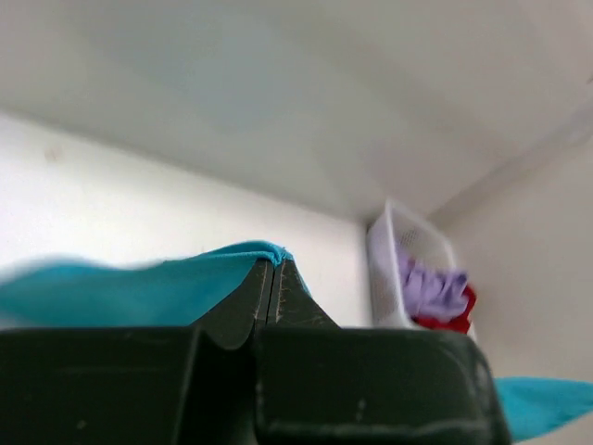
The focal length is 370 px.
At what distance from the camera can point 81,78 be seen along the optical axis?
500 millimetres

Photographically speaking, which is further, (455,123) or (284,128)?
(455,123)

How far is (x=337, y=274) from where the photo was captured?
801 mm

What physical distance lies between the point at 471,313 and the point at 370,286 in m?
0.27

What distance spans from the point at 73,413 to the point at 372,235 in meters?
0.92

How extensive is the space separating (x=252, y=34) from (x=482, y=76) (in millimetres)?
406

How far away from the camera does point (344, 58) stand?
54.6 centimetres

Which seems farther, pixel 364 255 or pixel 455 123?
pixel 364 255

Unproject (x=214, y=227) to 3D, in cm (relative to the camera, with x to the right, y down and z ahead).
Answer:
(-13.5, 0.3, 65.7)

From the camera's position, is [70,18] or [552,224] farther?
[552,224]

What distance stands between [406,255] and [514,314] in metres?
0.27

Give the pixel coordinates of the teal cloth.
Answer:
(140, 287)

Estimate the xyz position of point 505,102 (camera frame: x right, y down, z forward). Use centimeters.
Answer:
(41.0, -23.4, 68.3)

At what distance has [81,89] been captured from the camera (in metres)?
0.51

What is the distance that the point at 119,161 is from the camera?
1.973 feet

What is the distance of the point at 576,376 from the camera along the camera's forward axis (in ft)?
2.20

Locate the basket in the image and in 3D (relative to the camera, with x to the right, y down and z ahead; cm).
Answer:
(394, 260), at (23.4, 7.6, 81.4)

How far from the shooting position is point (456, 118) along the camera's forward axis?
2.277 ft

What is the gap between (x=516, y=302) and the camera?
2.643 feet
